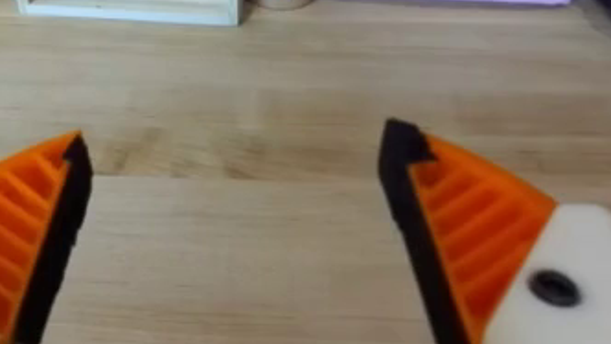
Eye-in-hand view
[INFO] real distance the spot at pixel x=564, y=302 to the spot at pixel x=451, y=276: 0.8 inches
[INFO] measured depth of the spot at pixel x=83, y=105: 17.9 inches
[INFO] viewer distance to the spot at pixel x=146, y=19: 21.3 inches
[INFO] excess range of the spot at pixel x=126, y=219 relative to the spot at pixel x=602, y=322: 10.4 inches
